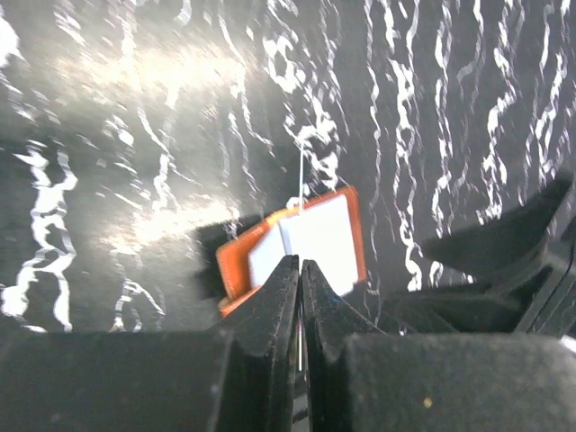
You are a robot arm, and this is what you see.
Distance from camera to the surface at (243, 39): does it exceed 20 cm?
Yes

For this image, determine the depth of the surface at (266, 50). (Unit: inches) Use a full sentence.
From where the picture was taken, the surface at (266, 50) is about 12.2 in away.

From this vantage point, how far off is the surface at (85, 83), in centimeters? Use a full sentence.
From the viewpoint of this photo, the surface at (85, 83) is 25.6 cm away.

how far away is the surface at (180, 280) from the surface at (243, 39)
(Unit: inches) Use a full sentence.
The surface at (243, 39) and the surface at (180, 280) sit about 7.7 in from each other.

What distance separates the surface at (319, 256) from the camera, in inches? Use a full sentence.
The distance from the camera to the surface at (319, 256) is 14.5 in.

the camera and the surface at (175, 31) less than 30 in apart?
Yes

